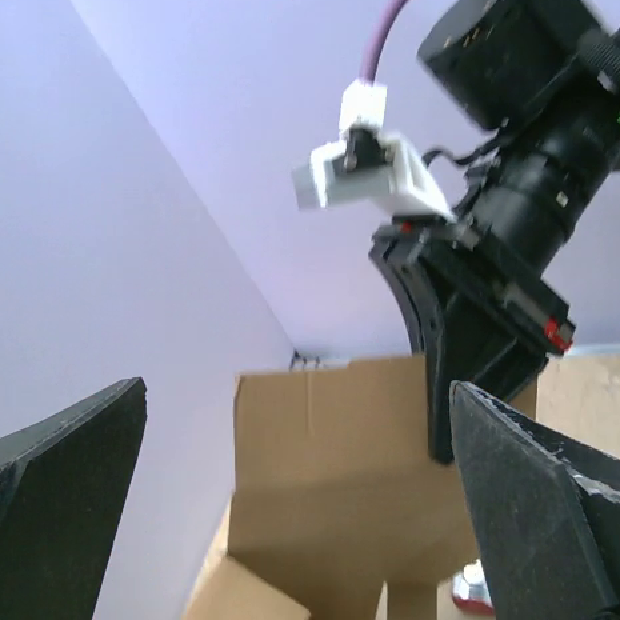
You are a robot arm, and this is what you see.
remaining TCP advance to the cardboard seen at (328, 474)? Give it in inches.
Around 1.3in.
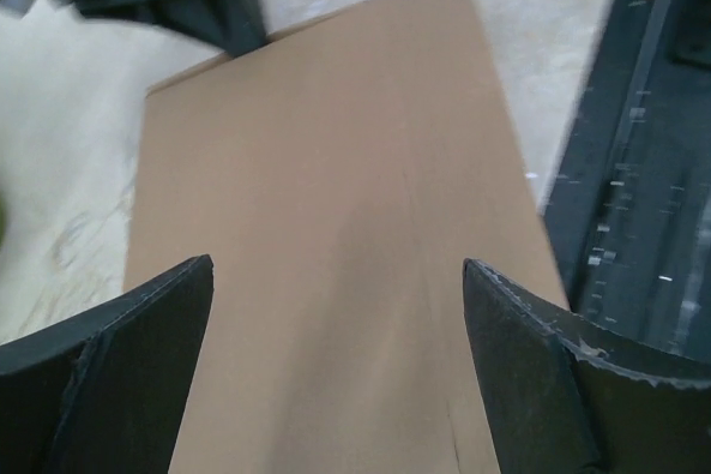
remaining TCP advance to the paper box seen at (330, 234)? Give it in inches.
Around 2.8in.
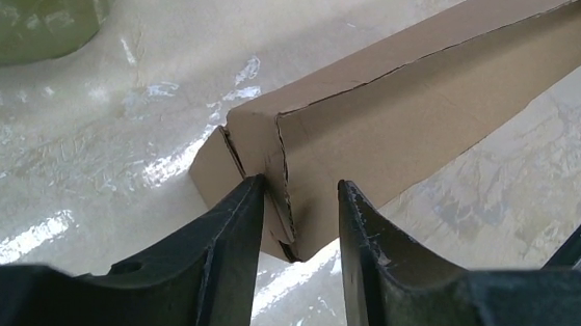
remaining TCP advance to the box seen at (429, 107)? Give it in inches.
Around 2.1in.
